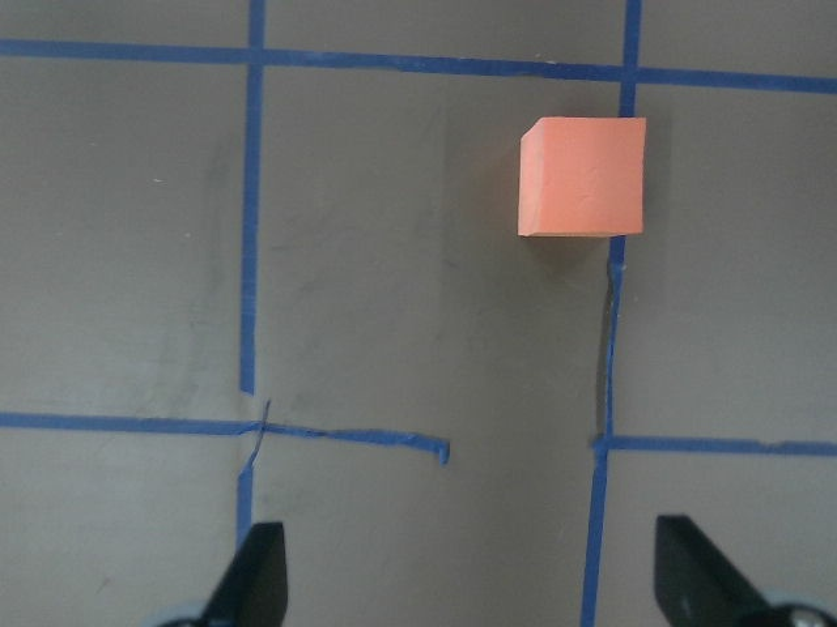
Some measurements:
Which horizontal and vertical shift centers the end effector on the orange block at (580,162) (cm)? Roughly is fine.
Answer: right by 7, up by 12
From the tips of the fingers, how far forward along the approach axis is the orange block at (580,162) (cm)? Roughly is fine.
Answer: 19
